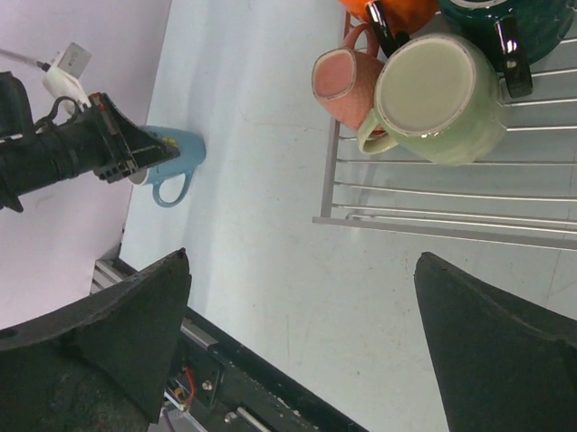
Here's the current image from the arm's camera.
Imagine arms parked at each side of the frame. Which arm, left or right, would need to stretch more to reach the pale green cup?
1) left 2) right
1
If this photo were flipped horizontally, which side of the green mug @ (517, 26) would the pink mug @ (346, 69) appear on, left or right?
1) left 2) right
2
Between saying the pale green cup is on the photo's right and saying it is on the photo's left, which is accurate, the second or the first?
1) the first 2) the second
1
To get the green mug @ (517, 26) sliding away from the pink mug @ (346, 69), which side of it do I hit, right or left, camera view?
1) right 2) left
2
